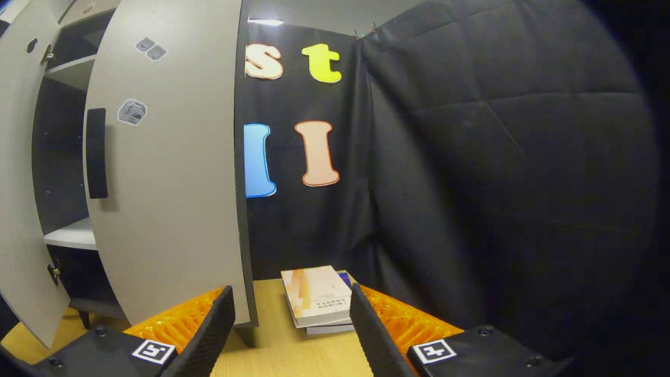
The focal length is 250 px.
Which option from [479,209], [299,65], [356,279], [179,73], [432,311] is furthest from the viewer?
[356,279]

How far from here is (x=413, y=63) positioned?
2.782ft

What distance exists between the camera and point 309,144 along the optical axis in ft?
3.21

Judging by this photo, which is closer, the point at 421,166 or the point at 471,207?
the point at 471,207

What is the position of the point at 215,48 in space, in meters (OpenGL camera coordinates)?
(-0.193, 0.276, -0.314)

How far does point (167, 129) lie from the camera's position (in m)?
0.30

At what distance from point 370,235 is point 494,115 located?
0.79 m

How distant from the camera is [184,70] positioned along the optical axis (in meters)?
0.30

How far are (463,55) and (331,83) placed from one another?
63.5cm

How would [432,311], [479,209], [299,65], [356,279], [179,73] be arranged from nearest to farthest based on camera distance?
[179,73]
[479,209]
[432,311]
[299,65]
[356,279]

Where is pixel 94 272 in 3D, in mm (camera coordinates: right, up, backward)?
(-724, -312, -425)

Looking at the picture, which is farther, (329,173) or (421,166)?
(329,173)

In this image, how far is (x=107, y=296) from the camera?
366mm

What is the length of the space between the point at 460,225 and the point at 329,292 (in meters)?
0.51

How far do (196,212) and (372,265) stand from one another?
37.57 inches

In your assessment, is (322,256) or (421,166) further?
(322,256)

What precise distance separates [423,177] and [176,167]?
82.4cm

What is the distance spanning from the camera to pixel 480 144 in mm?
672

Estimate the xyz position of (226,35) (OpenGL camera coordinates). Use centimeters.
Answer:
(-17.8, 31.0, -31.7)

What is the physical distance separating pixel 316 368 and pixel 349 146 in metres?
0.98

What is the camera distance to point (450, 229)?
0.80 metres

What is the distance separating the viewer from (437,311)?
801 millimetres

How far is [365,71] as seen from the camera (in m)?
1.12
